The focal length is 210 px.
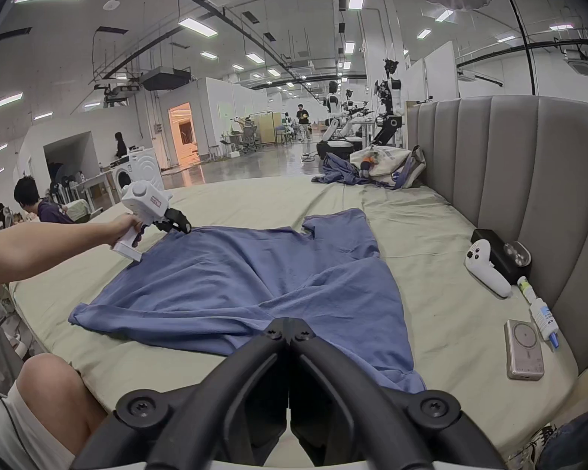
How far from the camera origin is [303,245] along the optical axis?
46.0cm

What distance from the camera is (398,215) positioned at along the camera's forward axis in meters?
0.550

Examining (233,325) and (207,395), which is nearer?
(207,395)

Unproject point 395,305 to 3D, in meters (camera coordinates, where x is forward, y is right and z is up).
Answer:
(0.267, 0.143, -0.099)

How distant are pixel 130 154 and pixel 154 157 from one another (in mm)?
471

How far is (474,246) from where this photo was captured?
1.050 feet

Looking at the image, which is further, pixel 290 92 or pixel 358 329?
pixel 290 92

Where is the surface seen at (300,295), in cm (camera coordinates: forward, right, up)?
(33.1, 1.1, -9.7)

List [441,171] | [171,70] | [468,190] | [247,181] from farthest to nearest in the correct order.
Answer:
[171,70], [247,181], [441,171], [468,190]

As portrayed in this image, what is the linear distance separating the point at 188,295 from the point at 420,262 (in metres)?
0.445

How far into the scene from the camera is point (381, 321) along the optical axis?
9.91 inches

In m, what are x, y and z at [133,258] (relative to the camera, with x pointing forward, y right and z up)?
(0.432, -0.403, -0.059)

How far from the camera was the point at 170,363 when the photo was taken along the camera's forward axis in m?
0.226

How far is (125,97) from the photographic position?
4850 mm

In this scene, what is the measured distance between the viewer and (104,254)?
529mm

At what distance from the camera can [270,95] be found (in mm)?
6409

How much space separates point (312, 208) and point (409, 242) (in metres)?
0.322

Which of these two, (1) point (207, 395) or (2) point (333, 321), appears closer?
(1) point (207, 395)

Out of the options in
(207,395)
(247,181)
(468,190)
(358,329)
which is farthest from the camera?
(247,181)

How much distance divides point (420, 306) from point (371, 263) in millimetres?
115

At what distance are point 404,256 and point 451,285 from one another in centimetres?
11.6

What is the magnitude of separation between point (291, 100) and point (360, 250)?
7549 millimetres

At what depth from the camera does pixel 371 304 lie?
0.932 feet
